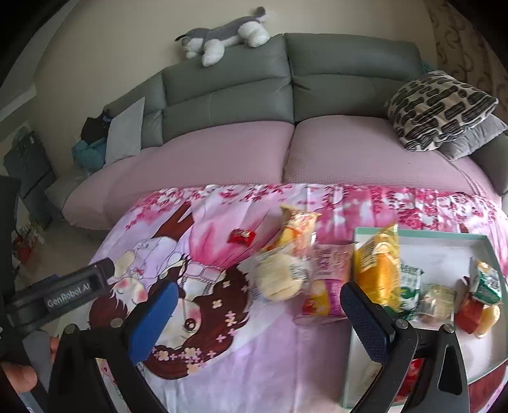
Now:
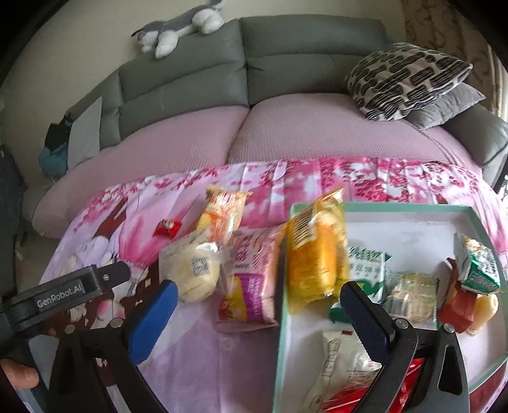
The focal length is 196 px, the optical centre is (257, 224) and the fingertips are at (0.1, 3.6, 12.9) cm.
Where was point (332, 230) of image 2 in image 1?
[389, 256]
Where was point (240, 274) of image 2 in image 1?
[325, 279]
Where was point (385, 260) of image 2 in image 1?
[420, 274]
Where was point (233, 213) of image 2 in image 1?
[308, 230]
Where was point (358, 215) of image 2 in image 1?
[401, 239]
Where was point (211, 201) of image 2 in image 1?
[291, 219]
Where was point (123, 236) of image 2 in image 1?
[194, 239]
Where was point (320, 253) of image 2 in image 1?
[379, 274]
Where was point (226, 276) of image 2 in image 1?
[311, 281]
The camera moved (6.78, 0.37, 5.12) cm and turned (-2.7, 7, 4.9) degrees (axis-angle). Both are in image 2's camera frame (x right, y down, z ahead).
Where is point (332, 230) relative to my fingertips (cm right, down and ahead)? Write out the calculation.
Match in image 1: (389, 256)
Lens distortion: too large to triangulate
Depth: about 15.3 cm
Right of the camera: about 6.1 cm
Down from the camera: about 0.5 cm
From the fingertips = (right, down, depth) - fingertips = (6.1, 0.5, 15.3) - (0.1, 3.6, 12.9) = (6.0, -3.1, 2.4) cm
Between the fingers? no
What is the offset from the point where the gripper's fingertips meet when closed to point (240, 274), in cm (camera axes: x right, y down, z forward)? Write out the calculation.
Match in image 1: (325, 279)
Lens distortion: too large to triangulate
Depth: about 15.9 cm
Right of the camera = (x - centre x) * depth / focal length = (240 - 257) * 15.9 / 196 = -1.4 cm
Down from the camera = (y - centre y) * depth / focal length = (274 - 224) * 15.9 / 196 = 4.1 cm
From the fingertips = (right, down, depth) - fingertips = (-1.4, 4.1, 15.9) - (0.1, 3.6, 12.9) = (-1.5, 0.5, 3.0) cm
Between the fingers? no
